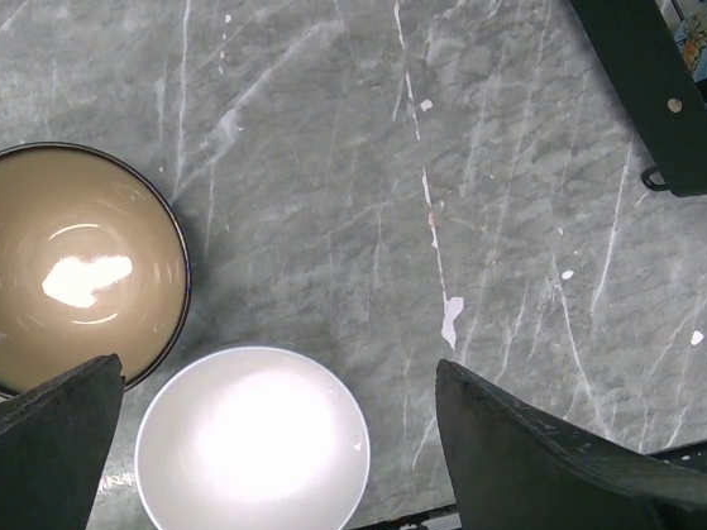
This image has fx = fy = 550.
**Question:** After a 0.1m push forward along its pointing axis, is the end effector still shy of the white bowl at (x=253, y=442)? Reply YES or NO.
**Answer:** NO.

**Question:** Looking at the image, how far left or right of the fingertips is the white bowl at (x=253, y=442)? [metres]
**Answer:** left 0.021

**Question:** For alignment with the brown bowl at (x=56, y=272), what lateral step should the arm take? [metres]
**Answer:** left 0.129

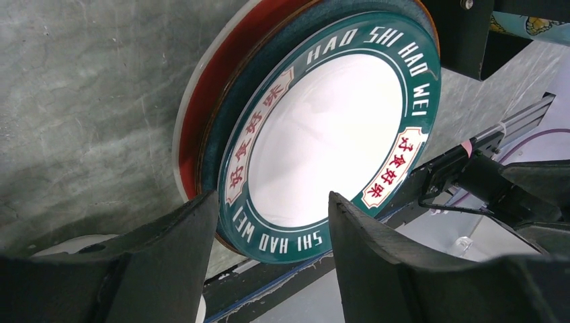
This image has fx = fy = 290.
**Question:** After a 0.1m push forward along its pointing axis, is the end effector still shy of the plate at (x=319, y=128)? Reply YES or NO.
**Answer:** NO.

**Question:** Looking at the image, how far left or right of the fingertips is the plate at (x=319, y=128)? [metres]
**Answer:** right 0.031

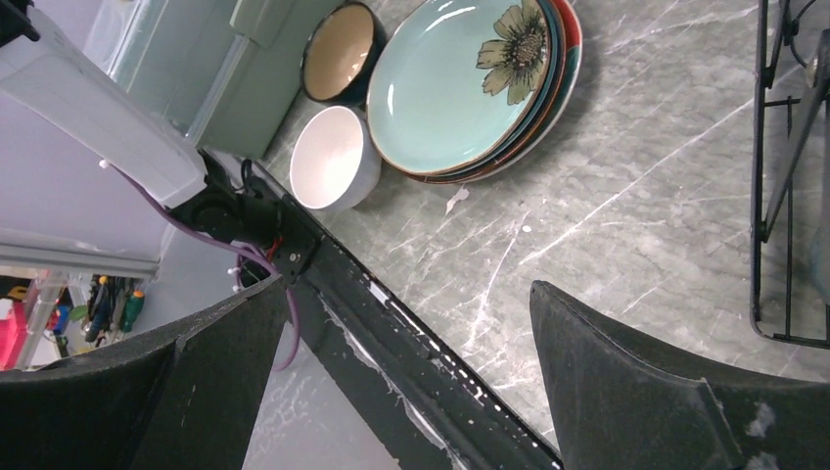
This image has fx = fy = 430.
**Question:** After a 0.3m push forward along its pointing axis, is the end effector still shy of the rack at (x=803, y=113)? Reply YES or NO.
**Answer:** NO.

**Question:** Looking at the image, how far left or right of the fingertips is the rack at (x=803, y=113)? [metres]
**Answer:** right 0.255

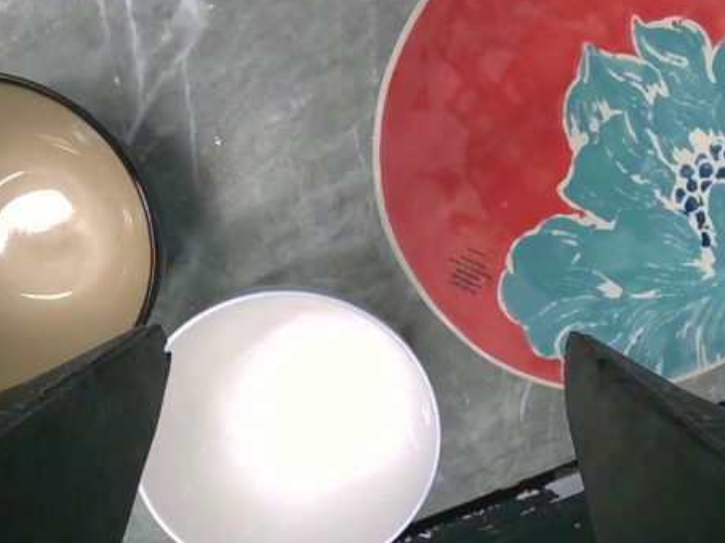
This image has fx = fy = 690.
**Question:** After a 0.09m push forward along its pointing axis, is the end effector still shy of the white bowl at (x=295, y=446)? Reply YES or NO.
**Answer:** NO.

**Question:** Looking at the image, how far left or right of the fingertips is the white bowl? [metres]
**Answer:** left 0.037

